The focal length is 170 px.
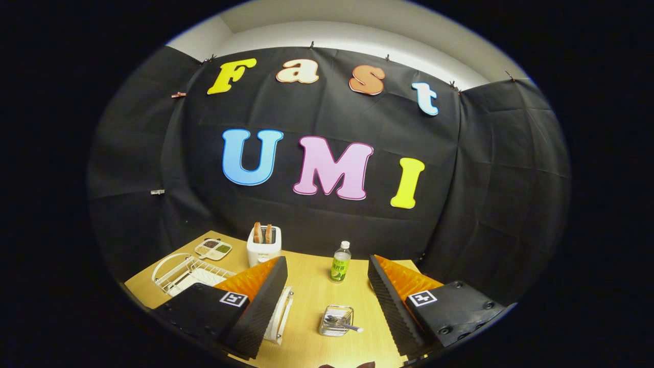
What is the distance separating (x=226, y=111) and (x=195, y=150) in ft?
1.010

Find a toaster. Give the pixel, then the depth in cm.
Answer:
(263, 248), 48.4 cm

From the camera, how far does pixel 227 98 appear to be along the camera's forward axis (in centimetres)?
64.6

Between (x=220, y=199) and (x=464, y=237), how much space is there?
139.3 centimetres

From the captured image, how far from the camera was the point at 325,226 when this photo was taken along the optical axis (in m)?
0.805

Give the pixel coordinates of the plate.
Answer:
(204,278)

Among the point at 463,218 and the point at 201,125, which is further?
the point at 463,218

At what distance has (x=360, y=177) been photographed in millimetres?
777

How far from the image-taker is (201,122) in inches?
25.71

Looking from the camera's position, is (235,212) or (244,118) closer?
(244,118)

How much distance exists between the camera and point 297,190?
2.501 feet

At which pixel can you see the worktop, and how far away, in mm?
[311,291], 479 mm

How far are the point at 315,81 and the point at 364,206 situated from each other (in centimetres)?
77.5

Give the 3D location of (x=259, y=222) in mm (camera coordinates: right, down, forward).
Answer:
(-363, 181, 777)

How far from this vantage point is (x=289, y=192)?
2.504 feet

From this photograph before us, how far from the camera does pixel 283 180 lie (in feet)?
2.466

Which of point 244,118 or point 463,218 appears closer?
point 244,118

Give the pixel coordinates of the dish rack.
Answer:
(181, 271)

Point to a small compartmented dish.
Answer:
(213, 249)

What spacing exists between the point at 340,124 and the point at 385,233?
678 millimetres

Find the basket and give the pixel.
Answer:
(335, 321)

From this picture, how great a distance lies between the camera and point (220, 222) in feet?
2.517

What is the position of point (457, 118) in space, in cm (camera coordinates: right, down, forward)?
(83.3, -55.1, 76.7)
